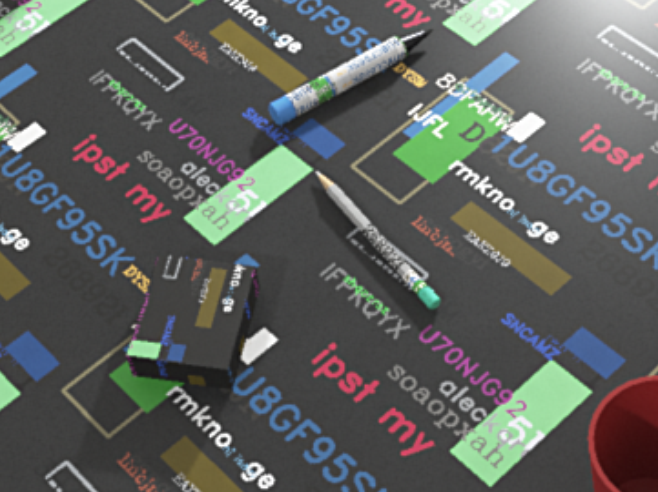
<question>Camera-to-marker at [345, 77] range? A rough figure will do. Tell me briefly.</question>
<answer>Somewhere near 112 centimetres.</answer>
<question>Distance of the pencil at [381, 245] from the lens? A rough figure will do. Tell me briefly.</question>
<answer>About 103 centimetres.</answer>
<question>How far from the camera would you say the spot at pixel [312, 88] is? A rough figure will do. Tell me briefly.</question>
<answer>Close to 111 centimetres.</answer>
